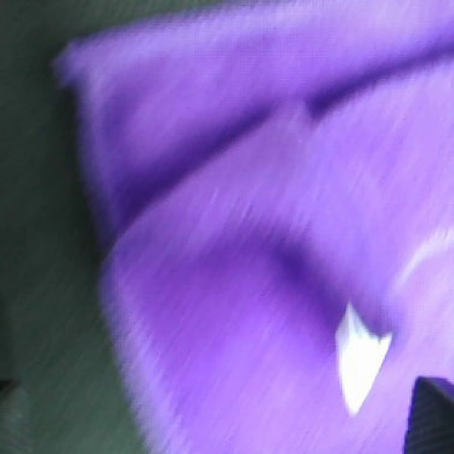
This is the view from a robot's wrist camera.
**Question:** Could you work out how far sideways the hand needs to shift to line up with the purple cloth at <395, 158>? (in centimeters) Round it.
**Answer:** It's 5 centimeters to the right.

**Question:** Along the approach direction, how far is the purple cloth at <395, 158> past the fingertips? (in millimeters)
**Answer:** Estimated 52 millimeters.

